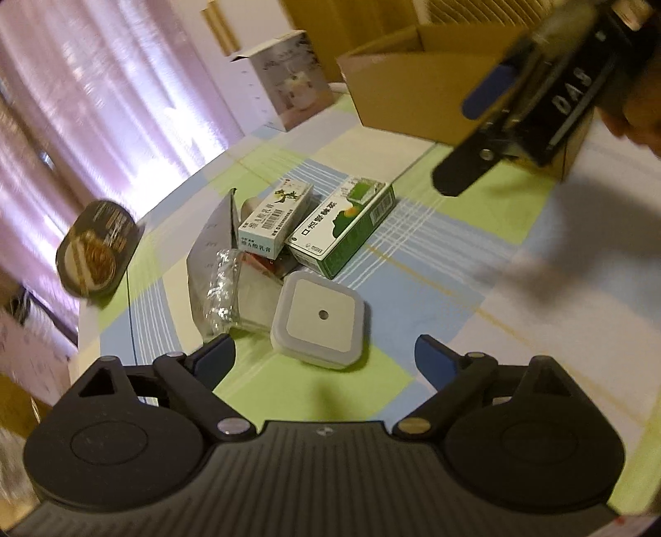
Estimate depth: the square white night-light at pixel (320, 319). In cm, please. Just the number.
21.2

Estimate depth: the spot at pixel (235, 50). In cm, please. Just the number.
83.7

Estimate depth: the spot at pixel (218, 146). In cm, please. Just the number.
137.9

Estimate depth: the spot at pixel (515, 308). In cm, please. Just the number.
19.7

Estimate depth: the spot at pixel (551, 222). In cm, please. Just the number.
22.8

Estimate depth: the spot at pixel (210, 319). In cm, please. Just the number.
23.2

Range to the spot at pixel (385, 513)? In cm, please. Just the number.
3.7

